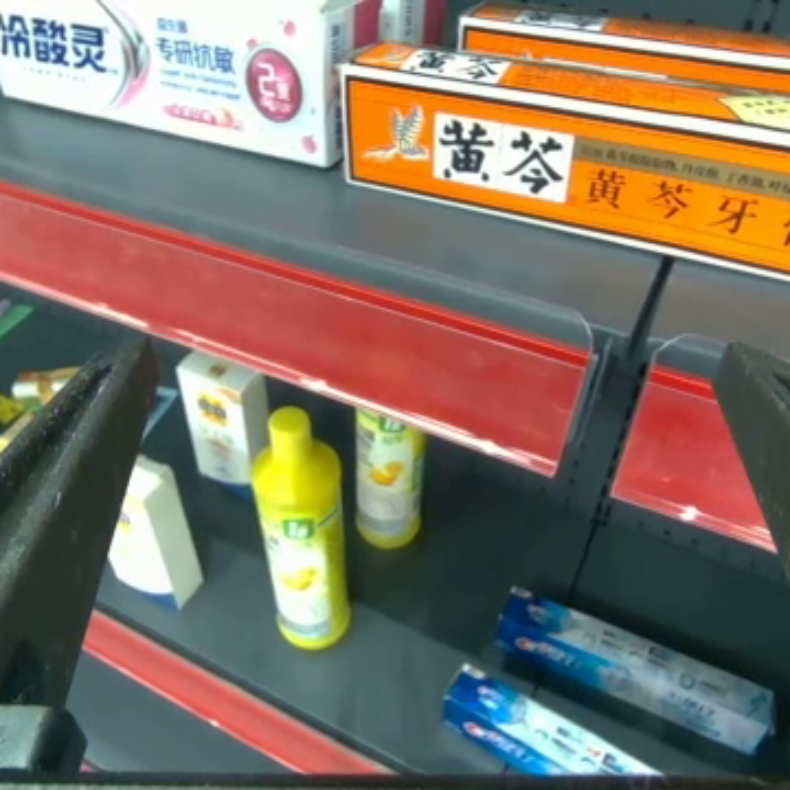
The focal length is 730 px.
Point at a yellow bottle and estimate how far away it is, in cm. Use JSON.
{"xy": [299, 464], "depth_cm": 46.2}
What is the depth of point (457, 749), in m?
0.531
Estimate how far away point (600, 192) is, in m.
0.246
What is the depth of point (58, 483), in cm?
9.2
